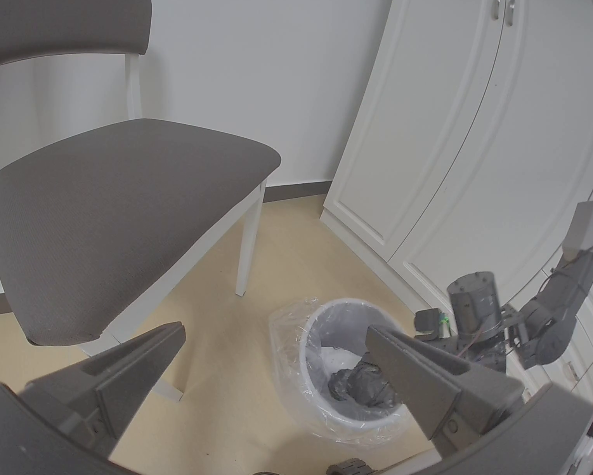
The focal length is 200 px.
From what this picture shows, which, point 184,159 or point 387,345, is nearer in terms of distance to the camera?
point 387,345

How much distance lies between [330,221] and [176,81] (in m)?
0.847

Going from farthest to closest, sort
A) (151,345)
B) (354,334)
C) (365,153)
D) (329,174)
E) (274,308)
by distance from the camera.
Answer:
(329,174)
(365,153)
(274,308)
(354,334)
(151,345)

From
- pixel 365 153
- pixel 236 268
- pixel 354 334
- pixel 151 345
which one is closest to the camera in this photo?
pixel 151 345

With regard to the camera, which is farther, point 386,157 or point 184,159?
point 386,157

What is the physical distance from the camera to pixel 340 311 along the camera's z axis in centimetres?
38.0

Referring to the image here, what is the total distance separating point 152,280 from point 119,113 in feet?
2.060

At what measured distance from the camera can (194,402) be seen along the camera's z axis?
1.097 feet

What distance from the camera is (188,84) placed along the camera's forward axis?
0.456 m

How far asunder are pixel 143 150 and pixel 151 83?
42.3 cm

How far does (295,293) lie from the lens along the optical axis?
0.656m

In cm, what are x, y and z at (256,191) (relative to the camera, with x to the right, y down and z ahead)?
(-7.1, -8.1, 34.5)

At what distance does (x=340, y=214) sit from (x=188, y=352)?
77.5 centimetres

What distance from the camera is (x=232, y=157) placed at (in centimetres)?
25.4

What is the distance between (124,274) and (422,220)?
75.0 centimetres

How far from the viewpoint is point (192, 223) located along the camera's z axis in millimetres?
146

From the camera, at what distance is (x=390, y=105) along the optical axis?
586 mm

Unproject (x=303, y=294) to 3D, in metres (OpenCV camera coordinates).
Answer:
(0.024, 0.189, 0.661)

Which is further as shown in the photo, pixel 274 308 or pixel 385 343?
pixel 274 308

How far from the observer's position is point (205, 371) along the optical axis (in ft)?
1.298

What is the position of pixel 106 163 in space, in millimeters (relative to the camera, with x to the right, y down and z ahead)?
(-222, -87, 165)

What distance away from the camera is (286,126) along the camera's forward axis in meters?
0.775

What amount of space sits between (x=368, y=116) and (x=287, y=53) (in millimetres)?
378
